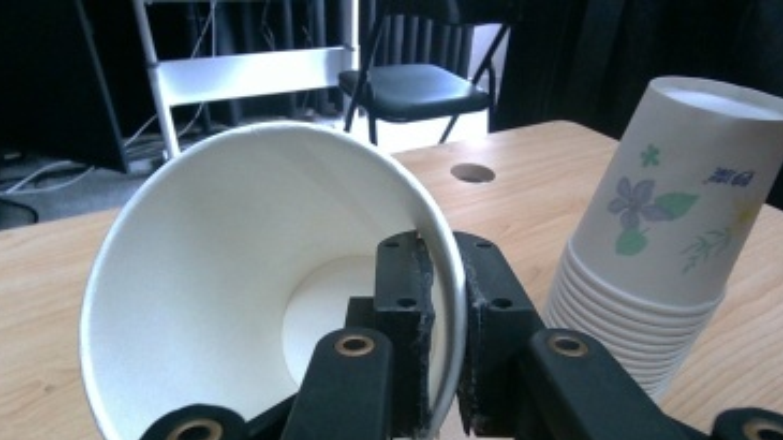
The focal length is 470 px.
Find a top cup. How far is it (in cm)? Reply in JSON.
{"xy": [663, 230], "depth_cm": 18.4}
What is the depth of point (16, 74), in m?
1.443
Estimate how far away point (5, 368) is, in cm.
27.7
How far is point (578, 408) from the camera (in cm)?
5.1
